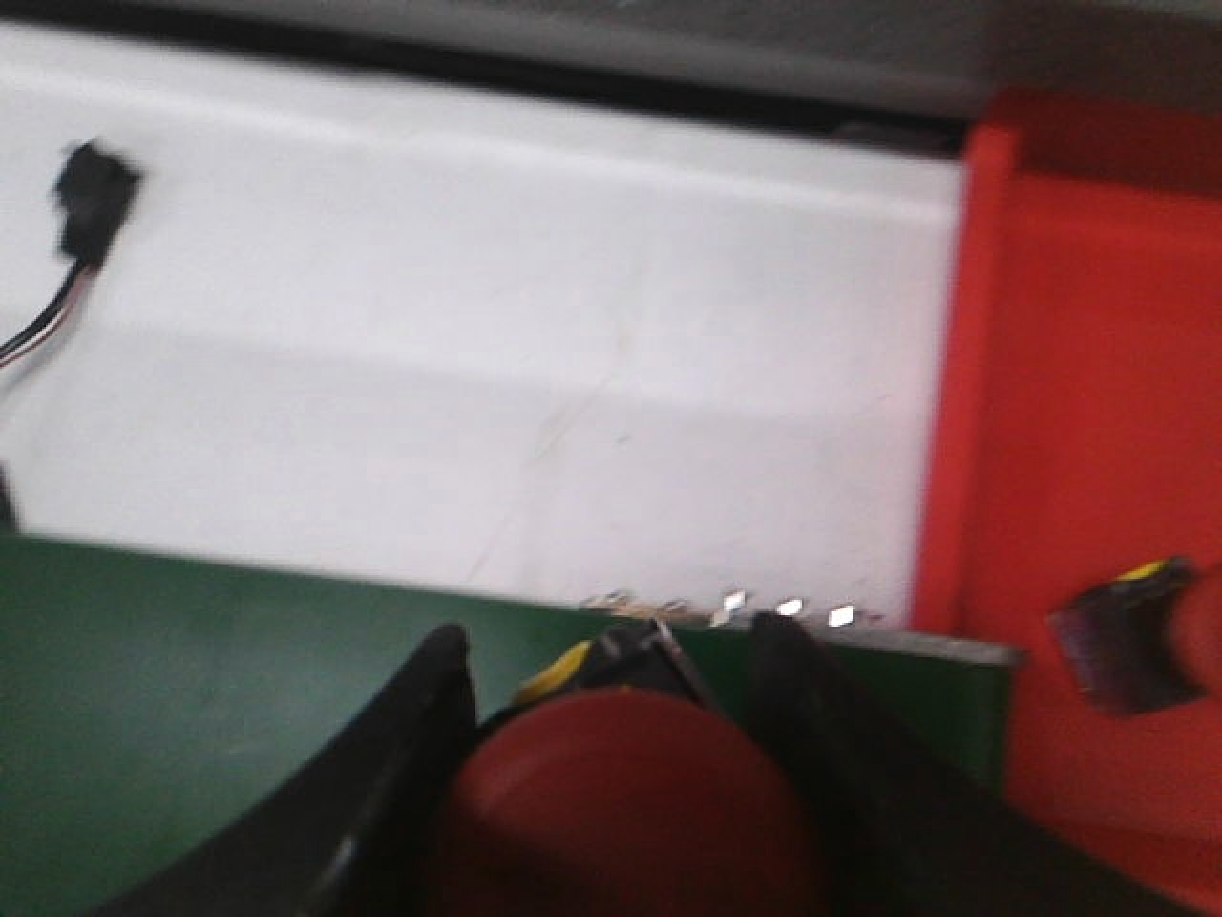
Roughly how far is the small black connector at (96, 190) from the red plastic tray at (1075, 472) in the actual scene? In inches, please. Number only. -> 13.1
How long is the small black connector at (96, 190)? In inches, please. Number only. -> 1.4
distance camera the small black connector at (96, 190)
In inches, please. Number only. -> 12.4
